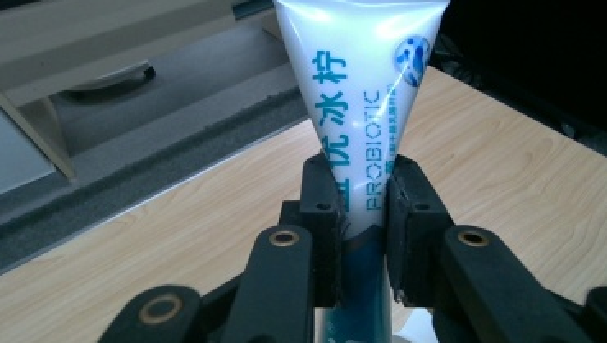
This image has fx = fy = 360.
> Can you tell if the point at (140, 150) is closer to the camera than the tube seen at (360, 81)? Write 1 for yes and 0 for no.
0
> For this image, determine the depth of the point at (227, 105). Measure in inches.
64.5 in
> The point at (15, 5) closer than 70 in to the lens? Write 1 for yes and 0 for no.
1
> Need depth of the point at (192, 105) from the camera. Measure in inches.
65.6 in
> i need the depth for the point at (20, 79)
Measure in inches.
45.5 in
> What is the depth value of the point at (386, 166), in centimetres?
9.0 cm
